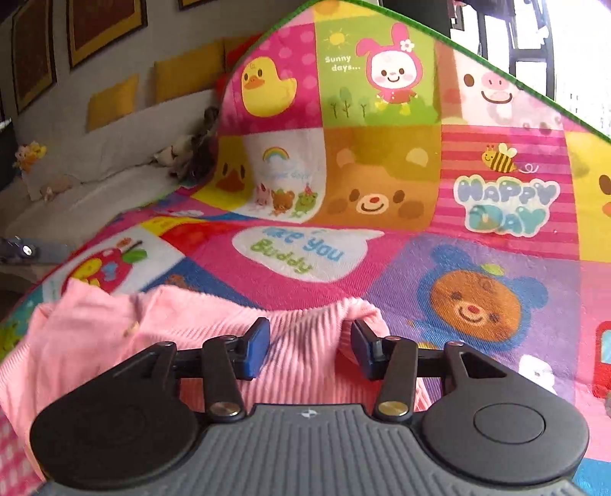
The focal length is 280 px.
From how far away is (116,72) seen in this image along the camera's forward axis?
1087 mm

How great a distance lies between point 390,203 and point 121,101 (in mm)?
1570

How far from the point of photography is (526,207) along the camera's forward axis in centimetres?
26.6

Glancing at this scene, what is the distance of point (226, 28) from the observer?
983mm

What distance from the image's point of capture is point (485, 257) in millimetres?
253

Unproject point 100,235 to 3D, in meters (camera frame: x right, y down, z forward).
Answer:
(-0.369, -0.040, 0.401)

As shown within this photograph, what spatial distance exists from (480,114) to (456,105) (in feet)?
0.13

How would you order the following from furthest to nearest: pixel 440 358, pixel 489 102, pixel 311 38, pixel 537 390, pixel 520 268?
pixel 311 38
pixel 489 102
pixel 520 268
pixel 440 358
pixel 537 390

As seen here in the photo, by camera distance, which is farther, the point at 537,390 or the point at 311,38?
the point at 311,38

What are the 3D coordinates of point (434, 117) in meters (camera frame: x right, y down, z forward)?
(0.186, -0.211, 0.358)

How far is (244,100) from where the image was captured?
0.47 m

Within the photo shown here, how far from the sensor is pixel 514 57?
178.2 cm

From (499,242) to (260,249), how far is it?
0.27 metres

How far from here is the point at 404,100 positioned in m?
0.37

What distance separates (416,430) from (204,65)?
145.3 centimetres

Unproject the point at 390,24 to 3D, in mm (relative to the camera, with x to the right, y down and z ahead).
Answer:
(127, -369, 321)

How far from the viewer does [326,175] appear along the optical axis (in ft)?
1.54

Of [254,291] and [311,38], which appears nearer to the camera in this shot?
[254,291]

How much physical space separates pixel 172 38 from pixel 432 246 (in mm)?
1578

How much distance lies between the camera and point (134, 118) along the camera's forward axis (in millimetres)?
1096

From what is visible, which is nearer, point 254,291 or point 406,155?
point 254,291

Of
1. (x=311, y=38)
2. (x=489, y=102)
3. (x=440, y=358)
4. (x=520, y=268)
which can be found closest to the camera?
(x=440, y=358)

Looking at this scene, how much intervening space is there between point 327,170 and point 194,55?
3.755ft
